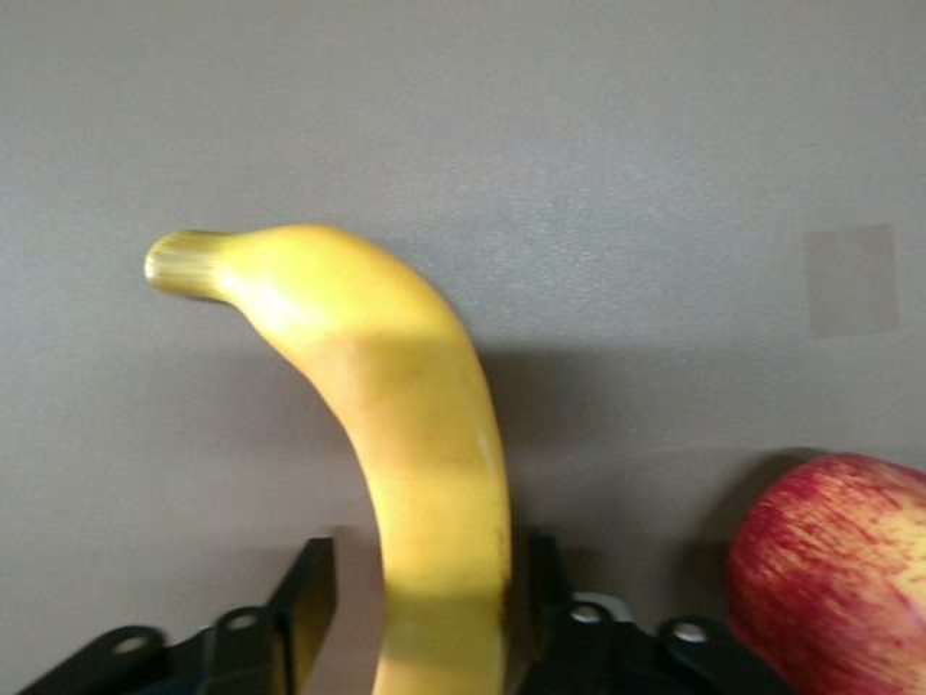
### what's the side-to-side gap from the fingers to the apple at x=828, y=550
right by 8.6 centimetres

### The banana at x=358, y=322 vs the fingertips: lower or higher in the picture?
higher

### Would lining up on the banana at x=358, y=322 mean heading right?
no

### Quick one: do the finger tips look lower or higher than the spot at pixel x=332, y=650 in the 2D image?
higher

